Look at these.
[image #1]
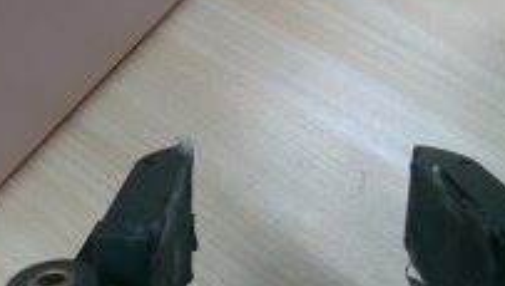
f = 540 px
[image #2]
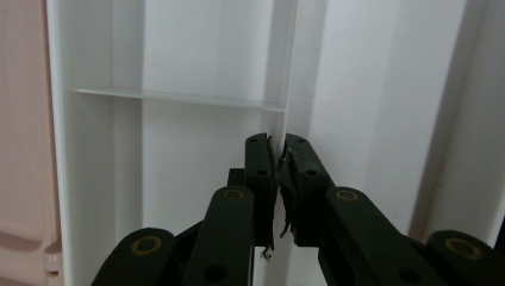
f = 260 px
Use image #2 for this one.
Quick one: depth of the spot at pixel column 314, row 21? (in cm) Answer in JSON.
{"answer_cm": 15.6}
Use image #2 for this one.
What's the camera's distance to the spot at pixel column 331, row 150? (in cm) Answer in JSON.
{"answer_cm": 17.0}
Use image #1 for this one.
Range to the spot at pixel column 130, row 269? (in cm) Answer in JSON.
{"answer_cm": 7.1}
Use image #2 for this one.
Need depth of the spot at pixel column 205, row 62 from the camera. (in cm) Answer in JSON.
{"answer_cm": 16.7}
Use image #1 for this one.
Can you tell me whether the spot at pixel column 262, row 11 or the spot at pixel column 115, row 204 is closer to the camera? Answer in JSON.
{"answer": "spot at pixel column 115, row 204"}
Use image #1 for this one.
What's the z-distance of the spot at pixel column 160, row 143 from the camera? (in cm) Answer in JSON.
{"answer_cm": 15.2}
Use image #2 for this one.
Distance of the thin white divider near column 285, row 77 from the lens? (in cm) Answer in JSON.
{"answer_cm": 16.2}
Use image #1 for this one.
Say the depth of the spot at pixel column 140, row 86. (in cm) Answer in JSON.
{"answer_cm": 16.2}
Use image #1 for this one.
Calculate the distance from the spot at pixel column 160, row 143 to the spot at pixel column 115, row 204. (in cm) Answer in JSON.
{"answer_cm": 7.5}
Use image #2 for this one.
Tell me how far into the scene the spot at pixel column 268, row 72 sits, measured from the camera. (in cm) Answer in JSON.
{"answer_cm": 16.5}
